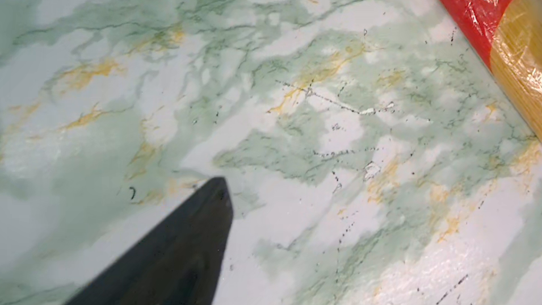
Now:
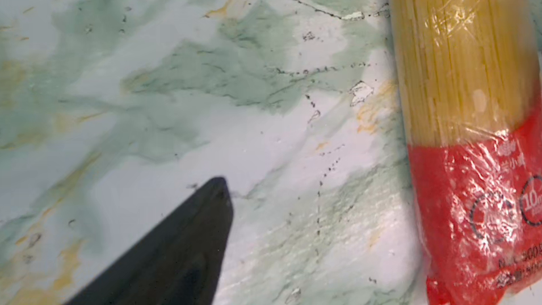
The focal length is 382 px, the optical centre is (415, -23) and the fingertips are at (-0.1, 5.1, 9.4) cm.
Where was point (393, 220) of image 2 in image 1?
[392, 274]
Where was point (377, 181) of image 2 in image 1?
[381, 242]
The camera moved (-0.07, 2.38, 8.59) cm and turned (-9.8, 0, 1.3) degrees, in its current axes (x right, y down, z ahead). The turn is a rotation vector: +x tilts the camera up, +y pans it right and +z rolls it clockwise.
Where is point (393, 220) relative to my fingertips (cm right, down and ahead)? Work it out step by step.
In image 1: (392, 274)
Lens distortion: small, but non-square pixels can throw off triangulation
Depth ~ 19.0 cm
Right of the camera ~ -1.1 cm
Down from the camera ~ 11.4 cm
Offset = (right, down, depth) - fingertips = (-1.1, 11.4, 19.0) - (-0.1, 5.1, 9.4) = (-1.0, 6.3, 9.6) cm
Would closing now pinch that exact spot? no
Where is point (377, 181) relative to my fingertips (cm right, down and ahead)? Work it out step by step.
In image 1: (381, 242)
Lens distortion: small, but non-square pixels can throw off triangulation
Depth ~ 18.9 cm
Right of the camera ~ -1.9 cm
Down from the camera ~ 9.5 cm
Offset = (right, down, depth) - fingertips = (-1.9, 9.5, 18.9) - (-0.1, 5.1, 9.4) = (-1.8, 4.4, 9.5) cm
Would closing now pinch that exact spot? no
